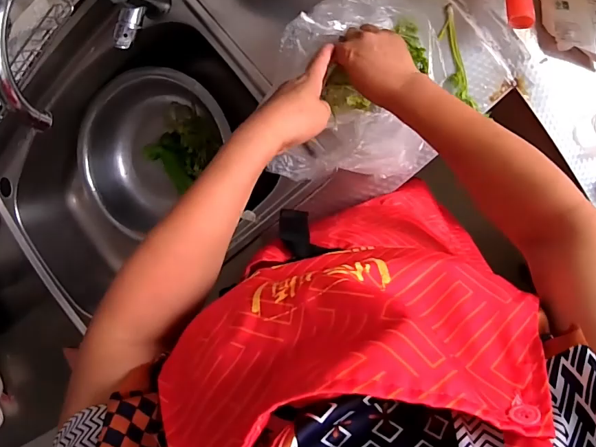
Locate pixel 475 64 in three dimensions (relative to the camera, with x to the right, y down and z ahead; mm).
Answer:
(240, -205, 502)

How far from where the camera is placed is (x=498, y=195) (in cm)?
34.5

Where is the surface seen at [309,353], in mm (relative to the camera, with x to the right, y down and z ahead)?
(6, 72, 226)

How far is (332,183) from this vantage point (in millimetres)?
564

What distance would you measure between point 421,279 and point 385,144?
26.4 centimetres

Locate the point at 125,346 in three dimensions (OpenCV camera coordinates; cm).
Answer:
(-13.0, 9.8, 29.7)

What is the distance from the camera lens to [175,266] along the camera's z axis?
0.327 m

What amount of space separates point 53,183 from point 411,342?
33.58 inches

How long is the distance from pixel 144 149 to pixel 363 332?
0.691 meters

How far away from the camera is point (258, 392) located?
0.221 m

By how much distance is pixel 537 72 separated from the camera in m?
0.496

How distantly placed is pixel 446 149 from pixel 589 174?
316 mm

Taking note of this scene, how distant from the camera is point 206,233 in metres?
0.347

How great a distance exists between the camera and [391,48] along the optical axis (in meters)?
0.426

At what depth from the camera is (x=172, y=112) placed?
2.503 feet

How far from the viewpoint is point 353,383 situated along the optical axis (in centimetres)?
16.2
